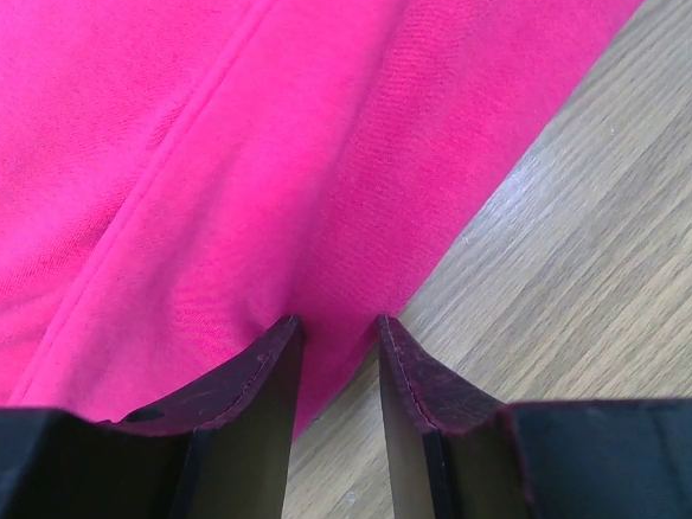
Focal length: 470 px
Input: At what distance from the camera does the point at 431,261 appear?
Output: about 148 millimeters
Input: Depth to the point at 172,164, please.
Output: about 135 millimeters
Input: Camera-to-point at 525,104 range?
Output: about 139 millimeters
